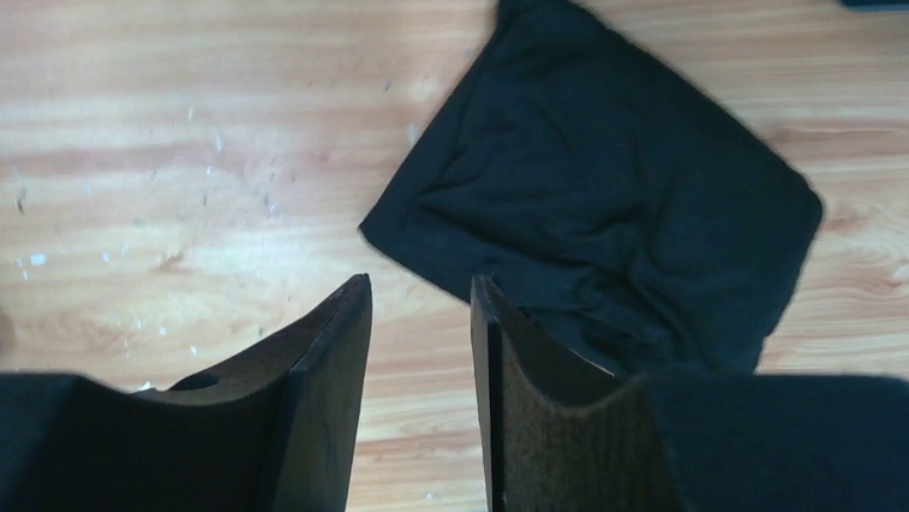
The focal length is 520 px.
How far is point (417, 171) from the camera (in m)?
0.28
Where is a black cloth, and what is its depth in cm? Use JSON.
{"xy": [585, 186], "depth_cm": 26.5}
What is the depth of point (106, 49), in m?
0.26
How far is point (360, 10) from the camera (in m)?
0.27
